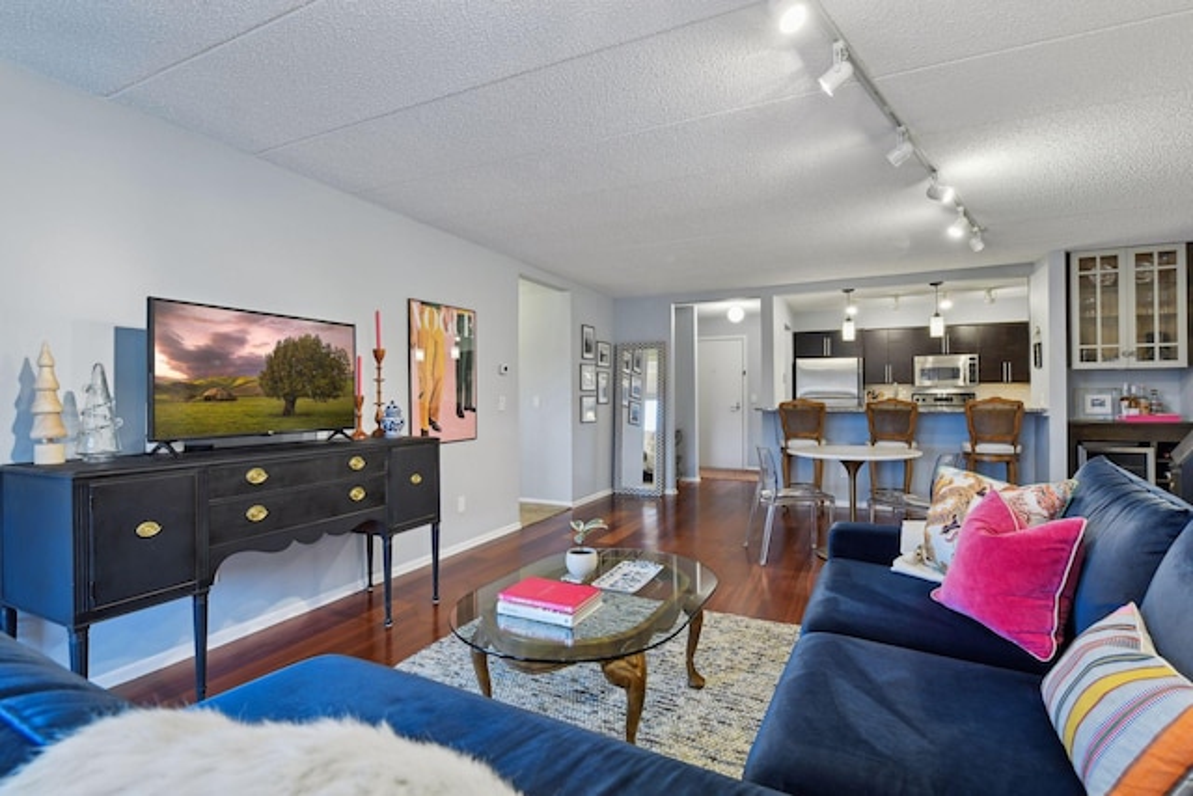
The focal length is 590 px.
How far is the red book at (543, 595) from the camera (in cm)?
194.8
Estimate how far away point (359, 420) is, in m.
3.289
